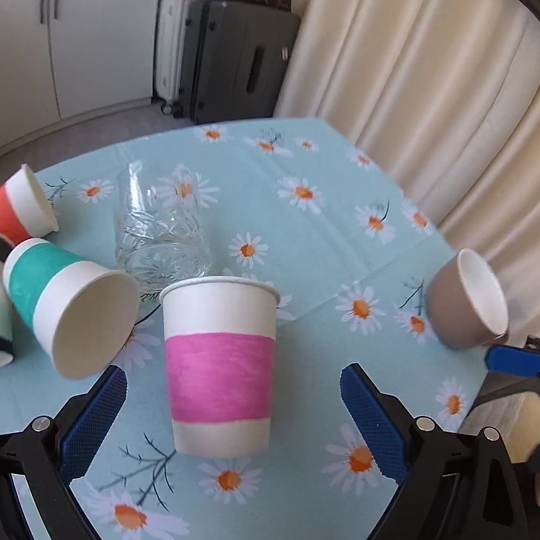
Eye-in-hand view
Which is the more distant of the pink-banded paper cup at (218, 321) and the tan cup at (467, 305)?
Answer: the tan cup
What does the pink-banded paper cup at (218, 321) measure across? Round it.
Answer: 6 centimeters
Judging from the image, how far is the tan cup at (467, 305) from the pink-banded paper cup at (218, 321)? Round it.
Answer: 22 centimeters
